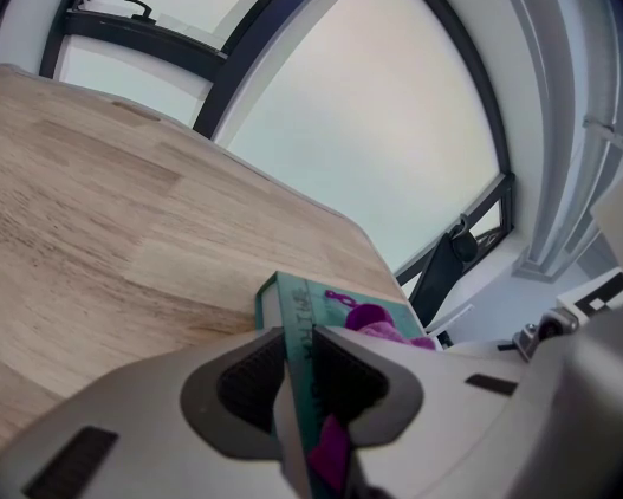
depth at the flat teal book at (x=302, y=304)	121 millimeters
depth diff the surface at (x=455, y=270) - the surface at (x=303, y=109)	162 millimeters
sensor-to-surface at (x=247, y=303) distance	132 millimeters
estimated depth of the surface at (x=317, y=273)	230 millimeters
the surface at (x=422, y=248) depth estimate	1267 millimeters
